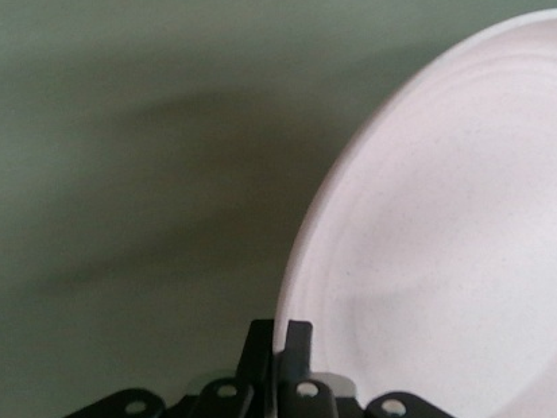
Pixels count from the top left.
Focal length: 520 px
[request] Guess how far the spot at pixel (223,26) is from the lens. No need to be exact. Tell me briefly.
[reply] Close to 23cm.
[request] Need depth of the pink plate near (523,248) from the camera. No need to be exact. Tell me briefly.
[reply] Depth: 20cm.
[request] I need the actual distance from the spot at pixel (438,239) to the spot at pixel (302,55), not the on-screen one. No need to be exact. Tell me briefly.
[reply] Approximately 12cm.
